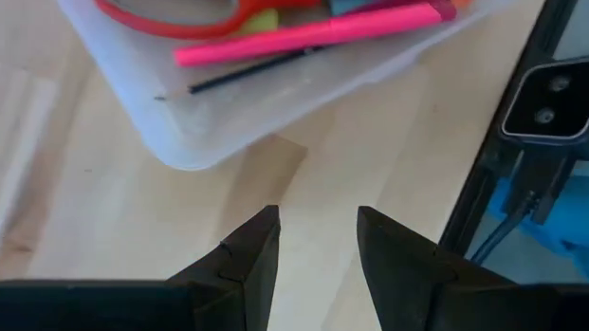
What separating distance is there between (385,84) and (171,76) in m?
0.116

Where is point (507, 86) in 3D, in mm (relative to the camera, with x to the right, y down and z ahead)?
(135, -50, 193)

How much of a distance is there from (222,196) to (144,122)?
0.178 ft

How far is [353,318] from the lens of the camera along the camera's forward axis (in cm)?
19.0

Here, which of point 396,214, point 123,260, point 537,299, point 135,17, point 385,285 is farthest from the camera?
point 396,214

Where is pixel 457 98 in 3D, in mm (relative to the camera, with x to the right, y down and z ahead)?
(100, -41, 186)

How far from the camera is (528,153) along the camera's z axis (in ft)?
0.552

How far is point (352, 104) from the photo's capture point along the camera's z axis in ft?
0.574

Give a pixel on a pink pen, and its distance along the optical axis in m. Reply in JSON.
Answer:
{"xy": [312, 31], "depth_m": 0.137}

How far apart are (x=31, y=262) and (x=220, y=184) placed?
10.2 cm

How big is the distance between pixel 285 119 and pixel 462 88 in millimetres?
111

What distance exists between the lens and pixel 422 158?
7.34 inches

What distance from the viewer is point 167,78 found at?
15.2 centimetres

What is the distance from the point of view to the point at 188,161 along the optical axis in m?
0.159

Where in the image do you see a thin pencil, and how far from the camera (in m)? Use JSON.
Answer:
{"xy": [247, 72], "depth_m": 0.158}

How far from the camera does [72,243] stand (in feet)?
0.515

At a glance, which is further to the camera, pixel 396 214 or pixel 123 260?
pixel 396 214

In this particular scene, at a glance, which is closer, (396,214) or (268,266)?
(268,266)

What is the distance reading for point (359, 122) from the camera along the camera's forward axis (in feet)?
0.580
